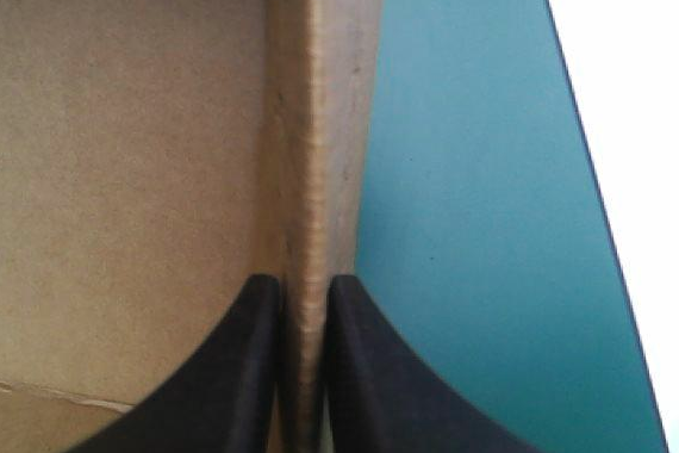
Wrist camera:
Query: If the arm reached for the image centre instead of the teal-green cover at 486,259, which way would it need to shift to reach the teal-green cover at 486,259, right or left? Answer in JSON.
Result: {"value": "right"}
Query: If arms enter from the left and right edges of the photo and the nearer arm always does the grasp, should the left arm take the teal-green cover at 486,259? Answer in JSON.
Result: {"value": "no"}
